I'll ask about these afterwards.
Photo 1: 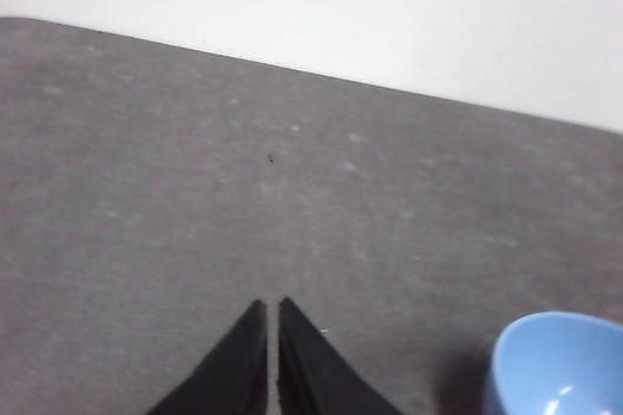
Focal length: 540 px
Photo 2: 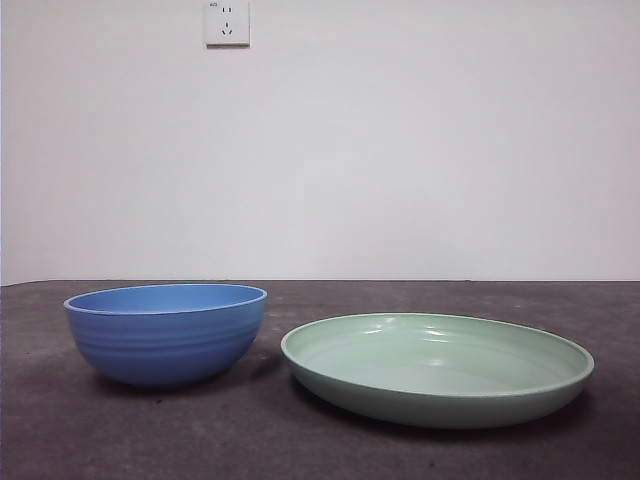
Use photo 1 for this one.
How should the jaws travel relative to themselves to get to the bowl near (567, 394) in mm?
Head 155 millimetres to the right, 134 millimetres down and 127 millimetres forward.
